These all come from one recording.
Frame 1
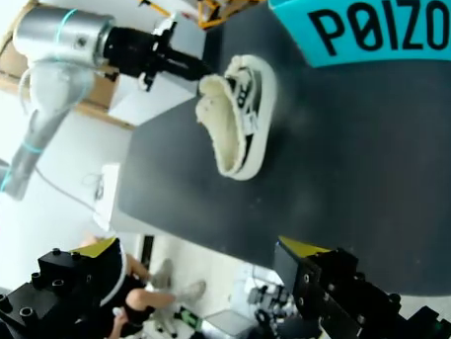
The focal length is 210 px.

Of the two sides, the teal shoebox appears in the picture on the right.
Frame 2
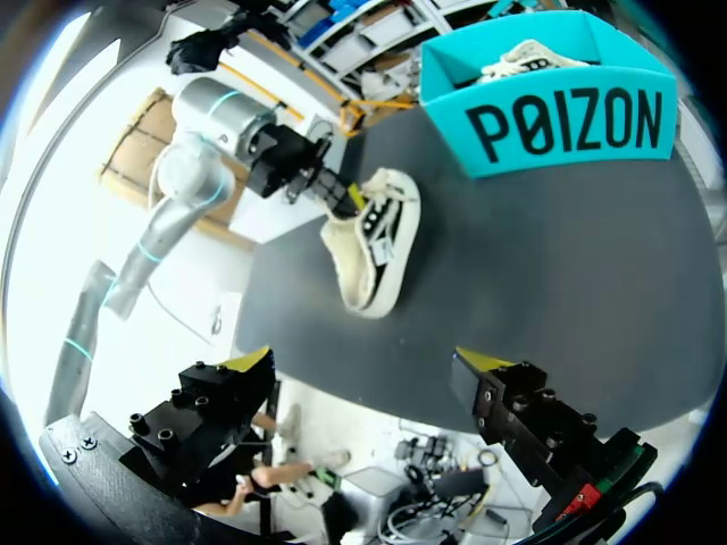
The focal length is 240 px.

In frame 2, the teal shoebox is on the right.
